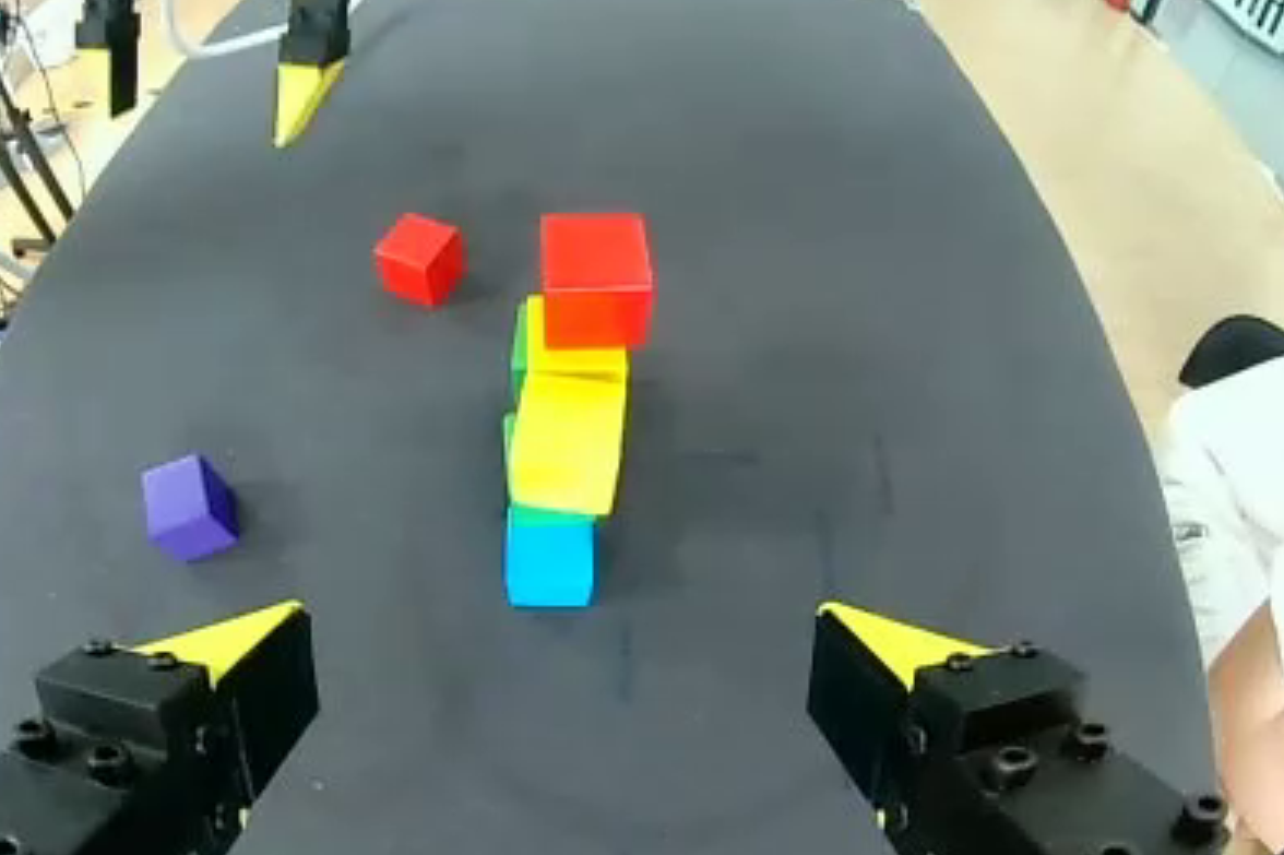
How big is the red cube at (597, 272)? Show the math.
True size ≈ 3.8 cm
Endpoints: (597, 217), (597, 345)
Size in pixels = 345 - 217 = 128 px
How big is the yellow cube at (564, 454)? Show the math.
True size ≈ 3.8 cm
Endpoints: (558, 508), (574, 378)
Size in pixels = √((574 - 558)² + (508 - 378)²) = 131 px
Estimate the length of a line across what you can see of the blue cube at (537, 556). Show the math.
True size ≈ 3.1 cm
Endpoints: (506, 556), (594, 556)
Size in pixels = 594 - 506 = 88 px
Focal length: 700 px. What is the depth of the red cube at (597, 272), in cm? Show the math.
Distance = focal length × true size / size in pixels = 700 × 3.8 / 128 = 20.8 cm
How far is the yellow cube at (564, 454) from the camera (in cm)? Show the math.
Distance = focal length × true size / size in pixels = 700 × 3.8 / 131 = 20.3 cm
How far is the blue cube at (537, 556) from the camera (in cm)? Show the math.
Distance = focal length × true size / size in pixels = 700 × 3.1 / 88 = 24.7 cm
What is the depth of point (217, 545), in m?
0.252
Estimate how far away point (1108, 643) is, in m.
0.235
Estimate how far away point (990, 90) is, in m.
1.986
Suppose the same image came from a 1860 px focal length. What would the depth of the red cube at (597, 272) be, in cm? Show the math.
Distance = focal length × true size / size in pixels = 1860 × 3.8 / 128 = 55.2 cm
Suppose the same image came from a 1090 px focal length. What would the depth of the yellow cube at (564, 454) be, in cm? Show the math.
Distance = focal length × true size / size in pixels = 1090 × 3.8 / 131 = 31.6 cm
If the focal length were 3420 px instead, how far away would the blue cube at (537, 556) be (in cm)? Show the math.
Distance = focal length × true size / size in pixels = 3420 × 3.1 / 88 = 120.5 cm
